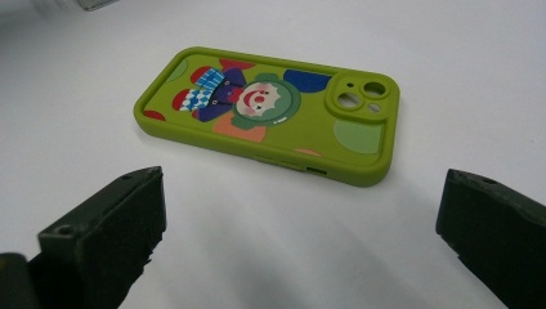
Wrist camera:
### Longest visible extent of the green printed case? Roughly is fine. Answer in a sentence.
It's 149 mm long.

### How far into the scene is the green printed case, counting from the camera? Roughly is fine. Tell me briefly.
Roughly 158 mm from the viewpoint.

